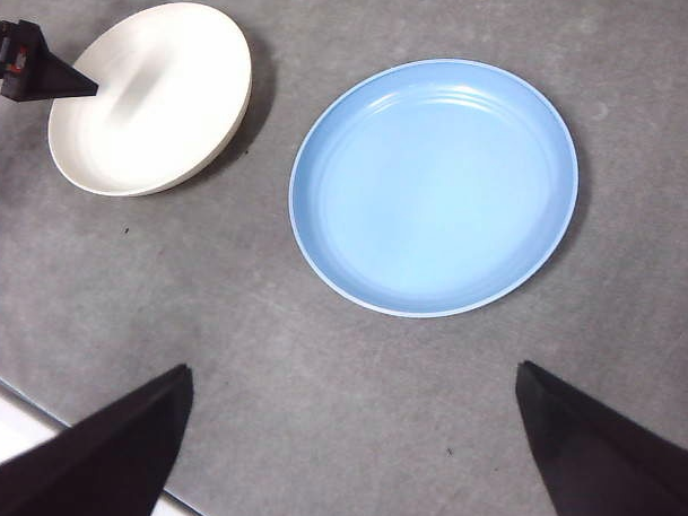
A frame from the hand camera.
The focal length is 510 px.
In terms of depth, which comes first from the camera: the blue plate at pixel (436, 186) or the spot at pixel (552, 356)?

The spot at pixel (552, 356)

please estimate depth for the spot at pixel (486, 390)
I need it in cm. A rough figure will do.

32 centimetres

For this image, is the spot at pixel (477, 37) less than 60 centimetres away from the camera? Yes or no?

Yes

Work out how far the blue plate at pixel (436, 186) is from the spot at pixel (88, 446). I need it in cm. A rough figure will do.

32 centimetres

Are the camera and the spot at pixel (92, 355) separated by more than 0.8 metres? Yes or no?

No

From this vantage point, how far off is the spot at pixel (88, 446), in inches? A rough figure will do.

3 inches

